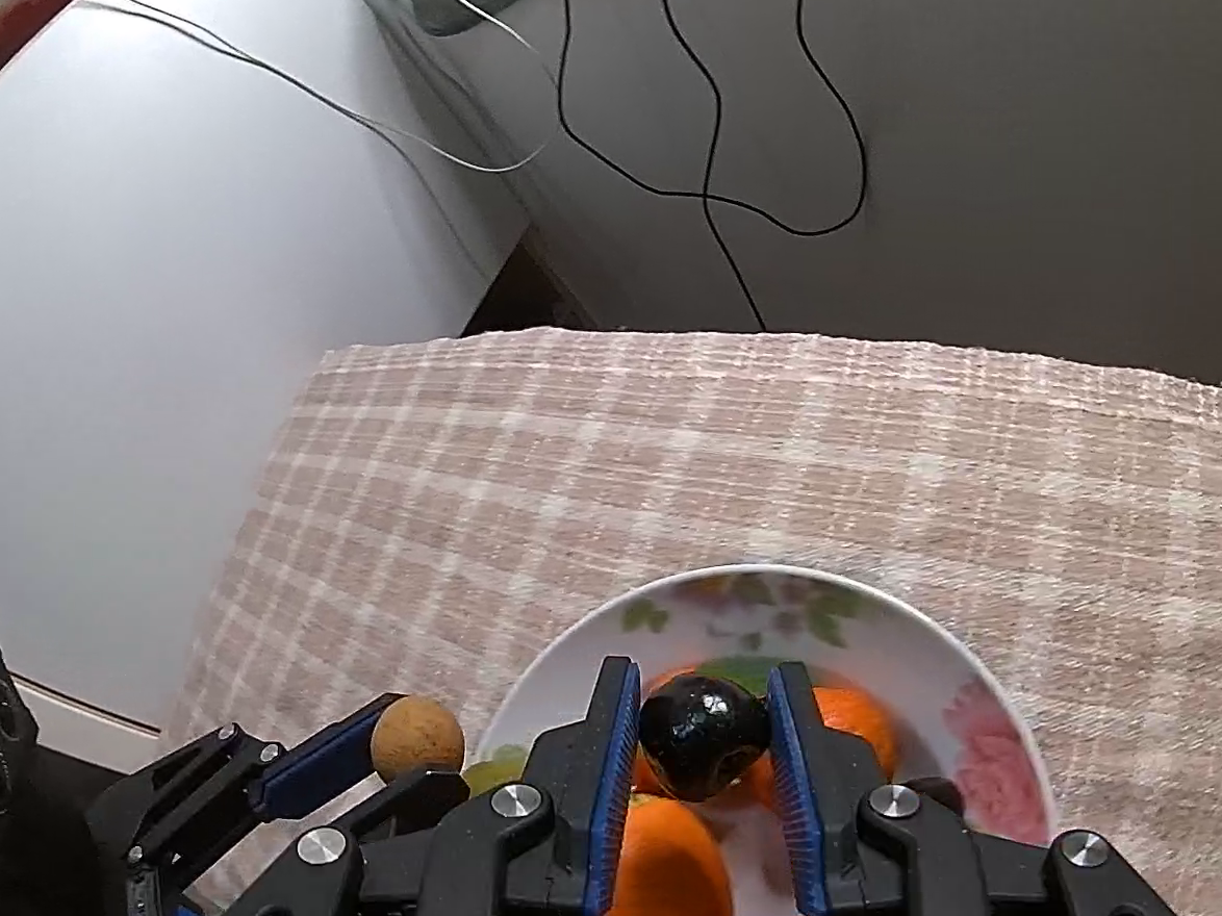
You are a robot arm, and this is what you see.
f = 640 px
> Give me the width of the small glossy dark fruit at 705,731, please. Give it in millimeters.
24 mm
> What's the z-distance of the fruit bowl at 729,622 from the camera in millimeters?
191 mm
